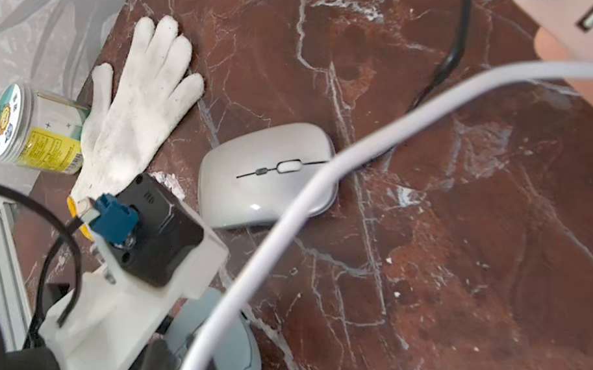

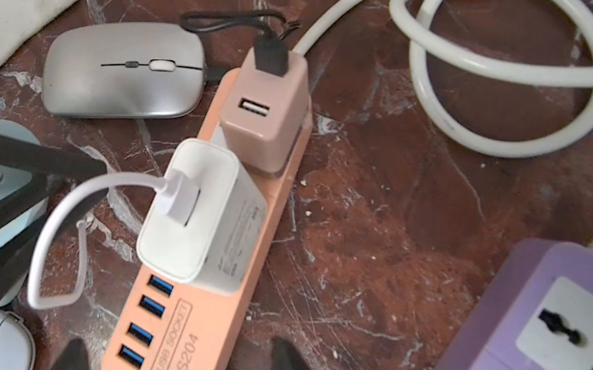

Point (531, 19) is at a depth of 10.4 in.
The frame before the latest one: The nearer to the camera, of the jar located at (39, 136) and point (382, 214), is point (382, 214).
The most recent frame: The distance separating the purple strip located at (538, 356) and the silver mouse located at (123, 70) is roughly 9.0 in.
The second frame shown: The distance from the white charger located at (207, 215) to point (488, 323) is 5.6 in.
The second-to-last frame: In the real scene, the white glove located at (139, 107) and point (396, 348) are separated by 10.9 in, point to point.
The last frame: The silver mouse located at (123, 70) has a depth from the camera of 9.4 in.
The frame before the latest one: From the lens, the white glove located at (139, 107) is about 15.6 in away.
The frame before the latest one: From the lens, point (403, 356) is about 10.0 in away.
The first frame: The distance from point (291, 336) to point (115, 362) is 5.0 in.
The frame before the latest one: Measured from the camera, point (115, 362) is 7.0 in away.
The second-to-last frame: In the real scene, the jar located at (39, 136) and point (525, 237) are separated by 15.4 in, point to point.
